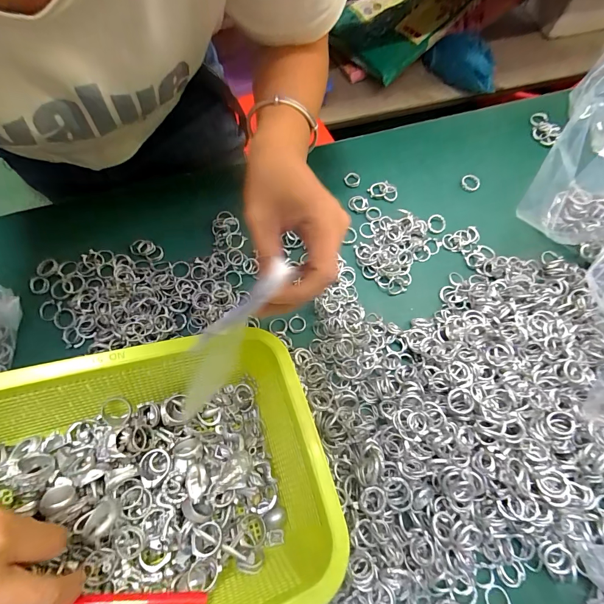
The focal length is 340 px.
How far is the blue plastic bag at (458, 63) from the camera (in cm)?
118.0
